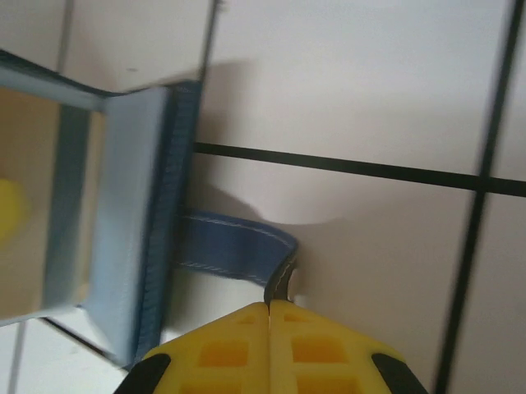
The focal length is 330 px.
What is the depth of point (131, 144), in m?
0.109
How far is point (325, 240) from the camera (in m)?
0.104
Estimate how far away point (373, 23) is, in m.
0.100
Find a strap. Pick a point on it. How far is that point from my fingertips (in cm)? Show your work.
Where the fingertips would meet: pixel (269, 320), depth ≈ 9.3 cm
Strap: pixel (234, 247), depth ≈ 11.5 cm
Forward = object depth - fingertip depth = 11.5 - 9.3 = 2.2 cm
Right of the fingertips ≈ -1.2 cm
Down from the fingertips ≈ -1.8 cm
Straight-line distance = √(forward² + right² + down²) = √(2.2² + (-1.2)² + (-1.8)²) = 3.1 cm
